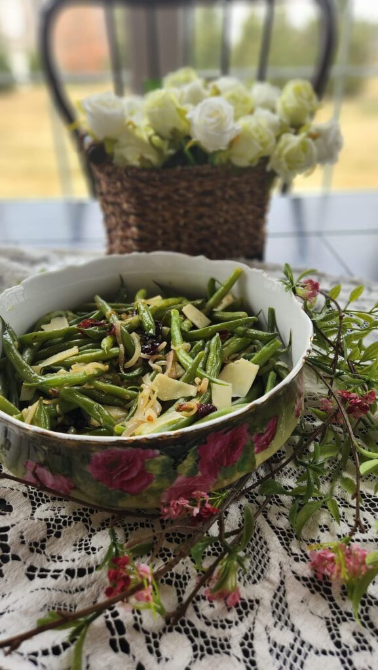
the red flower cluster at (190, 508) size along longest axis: 4 centimeters
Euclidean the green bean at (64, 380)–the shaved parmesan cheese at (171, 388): 9 centimeters
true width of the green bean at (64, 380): 1 centimeter
